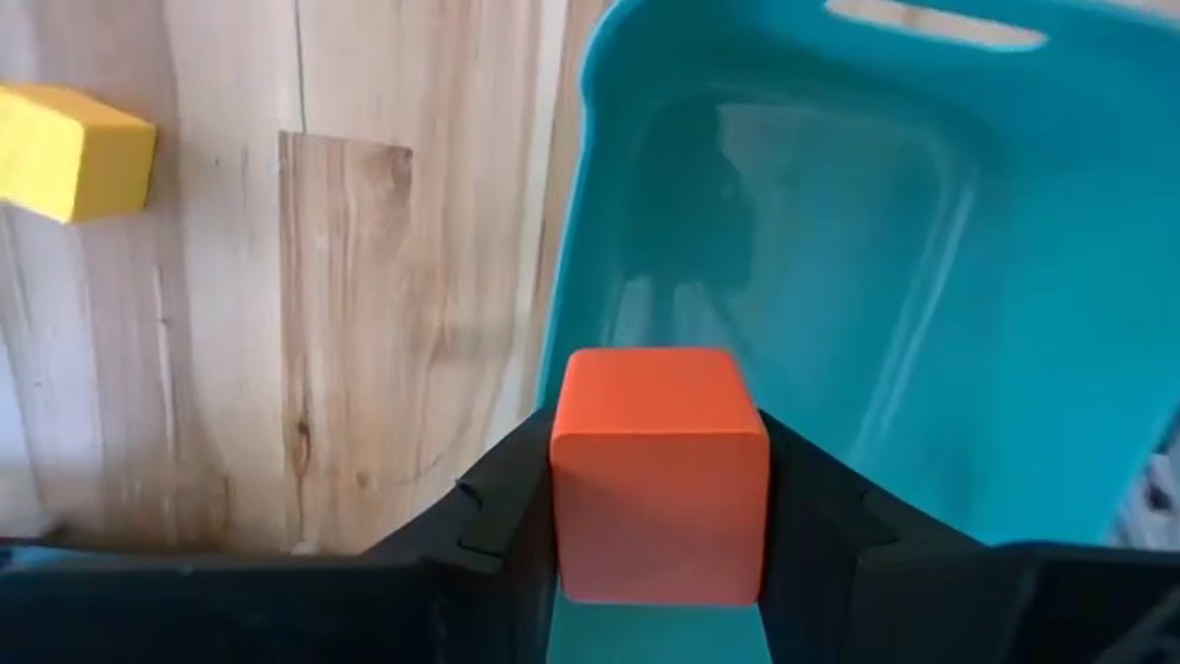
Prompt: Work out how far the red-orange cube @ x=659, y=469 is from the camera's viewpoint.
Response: 8.1 centimetres

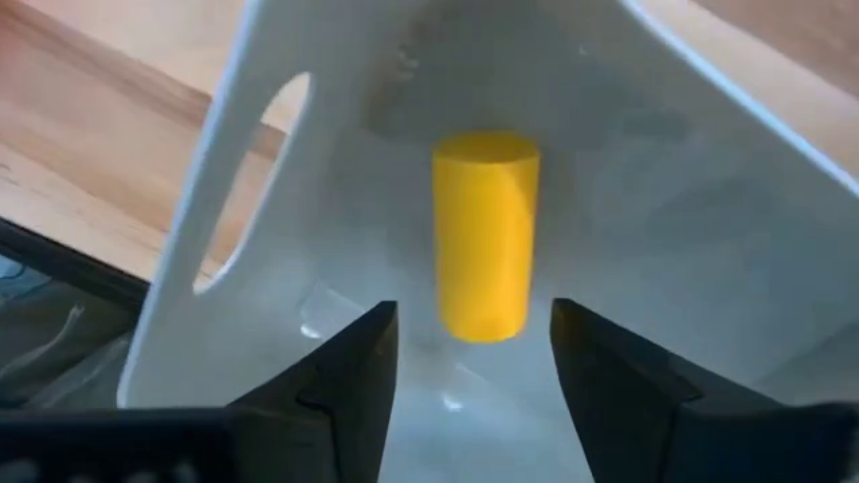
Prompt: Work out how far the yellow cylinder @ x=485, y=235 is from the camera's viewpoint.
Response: 12.6 centimetres

